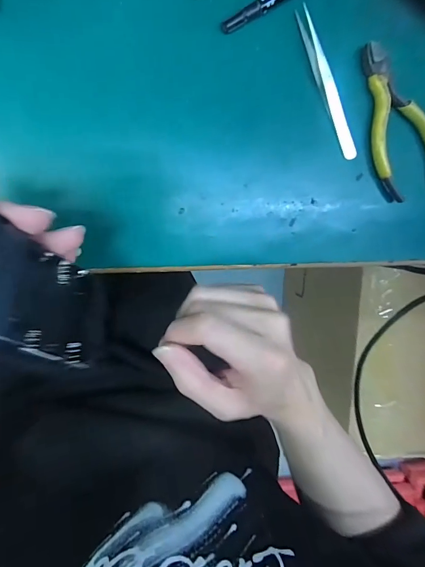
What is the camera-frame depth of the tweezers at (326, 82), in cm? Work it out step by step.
Edge pixels: (297, 10), (353, 159)
Actual span across the view ≈ 11.0 cm
Apparent span = √((353 - 297)² + (159 - 10)²) = 159 px
Focal length ≈ 350 px
Depth = focal length · actual span / apparent span = 350 · 11.0 / 159 = 24.2 cm
